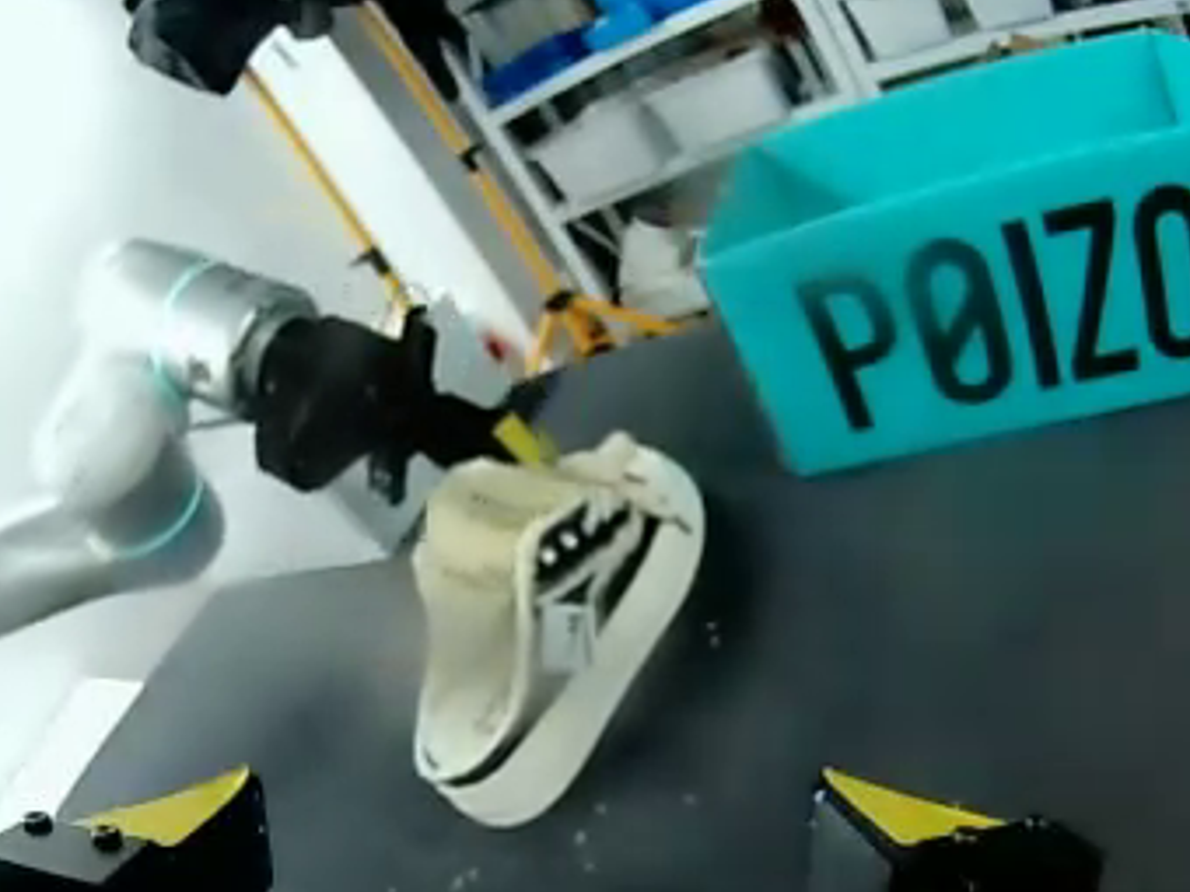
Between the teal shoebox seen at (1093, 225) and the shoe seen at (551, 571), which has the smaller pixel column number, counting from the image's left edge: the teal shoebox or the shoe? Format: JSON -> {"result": "the shoe"}
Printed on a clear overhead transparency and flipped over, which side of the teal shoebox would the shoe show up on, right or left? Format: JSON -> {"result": "right"}
